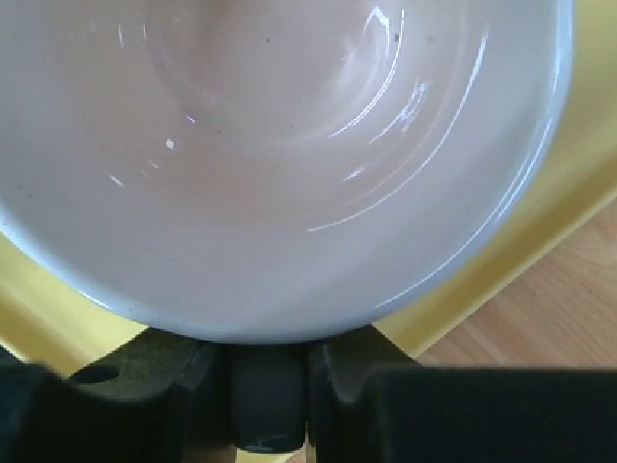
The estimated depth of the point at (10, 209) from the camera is 7.8 centimetres.
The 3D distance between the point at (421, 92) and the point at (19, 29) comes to 6.8 centimetres.
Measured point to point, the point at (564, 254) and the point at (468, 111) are 10.6 centimetres apart.
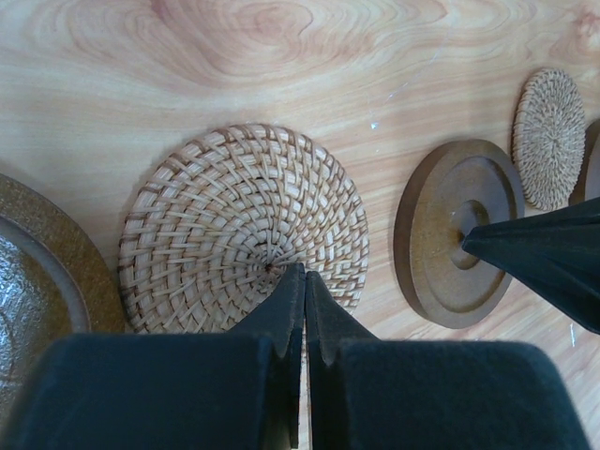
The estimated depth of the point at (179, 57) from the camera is 12.4 centimetres.
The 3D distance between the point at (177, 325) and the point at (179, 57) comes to 9.4 centimetres.
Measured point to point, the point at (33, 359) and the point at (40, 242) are 3.4 centimetres apart.
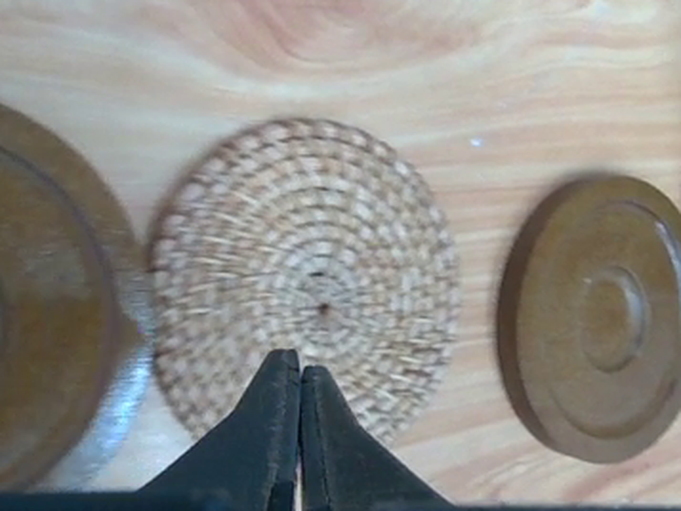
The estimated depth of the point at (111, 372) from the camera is 18.6 centimetres.
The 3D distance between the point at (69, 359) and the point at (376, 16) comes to 14.1 centimetres.
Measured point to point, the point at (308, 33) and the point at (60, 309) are 11.0 centimetres apart.
